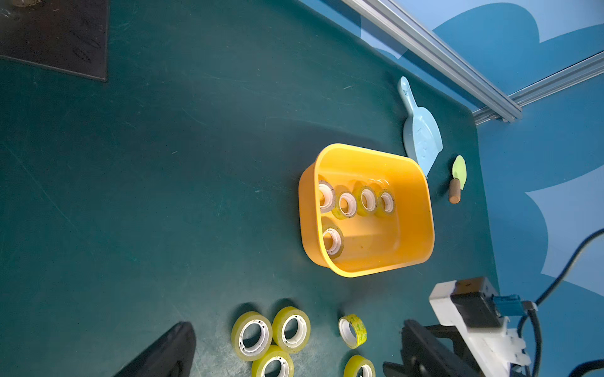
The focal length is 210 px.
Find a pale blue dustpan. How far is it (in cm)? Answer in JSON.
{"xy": [422, 142], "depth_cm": 47.7}
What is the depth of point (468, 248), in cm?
54.1
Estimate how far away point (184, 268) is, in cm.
22.9
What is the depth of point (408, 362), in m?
0.091
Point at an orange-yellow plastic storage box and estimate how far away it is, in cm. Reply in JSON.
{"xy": [388, 242], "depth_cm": 38.8}
